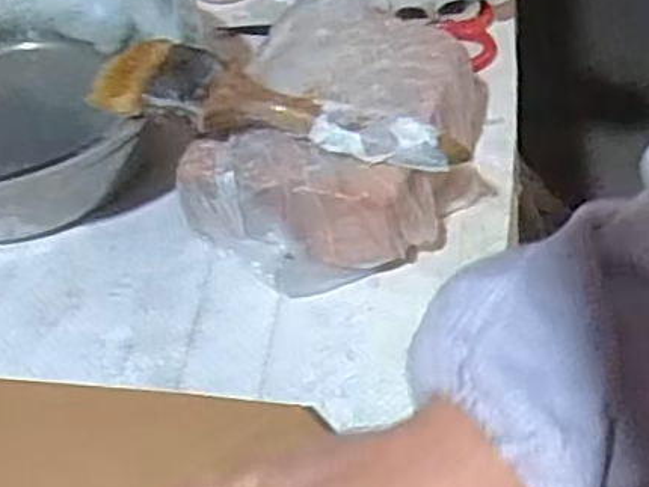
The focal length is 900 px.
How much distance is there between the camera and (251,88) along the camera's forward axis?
43.7 centimetres

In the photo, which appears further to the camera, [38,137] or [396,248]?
[38,137]

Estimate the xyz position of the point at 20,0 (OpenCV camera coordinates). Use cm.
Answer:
(-19.6, -15.6, 57.3)

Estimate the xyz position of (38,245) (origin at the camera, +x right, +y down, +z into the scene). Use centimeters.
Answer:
(-15.5, 0.1, 47.9)

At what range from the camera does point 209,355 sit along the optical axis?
424mm

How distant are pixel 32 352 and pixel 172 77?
0.491ft

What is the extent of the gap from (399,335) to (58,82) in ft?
0.887

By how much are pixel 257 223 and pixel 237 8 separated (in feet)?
0.827

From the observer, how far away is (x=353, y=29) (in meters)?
0.514

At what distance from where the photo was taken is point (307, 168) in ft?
1.428

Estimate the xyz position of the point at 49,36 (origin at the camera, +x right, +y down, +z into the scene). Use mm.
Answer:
(-176, -132, 569)

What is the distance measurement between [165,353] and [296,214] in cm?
9.2

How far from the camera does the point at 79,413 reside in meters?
0.394

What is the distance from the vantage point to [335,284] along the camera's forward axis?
1.477 feet

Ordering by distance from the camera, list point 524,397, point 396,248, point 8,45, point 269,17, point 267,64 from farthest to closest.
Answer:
point 269,17, point 8,45, point 267,64, point 396,248, point 524,397

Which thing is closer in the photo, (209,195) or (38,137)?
(209,195)

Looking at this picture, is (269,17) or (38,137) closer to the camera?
(38,137)

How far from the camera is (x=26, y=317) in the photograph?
1.454 feet

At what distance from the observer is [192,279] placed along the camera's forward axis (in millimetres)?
457

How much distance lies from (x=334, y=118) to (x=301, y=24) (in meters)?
0.116

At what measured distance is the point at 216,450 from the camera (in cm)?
36.7

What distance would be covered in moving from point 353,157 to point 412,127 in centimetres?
3.0

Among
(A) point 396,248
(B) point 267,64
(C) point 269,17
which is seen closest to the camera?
(A) point 396,248
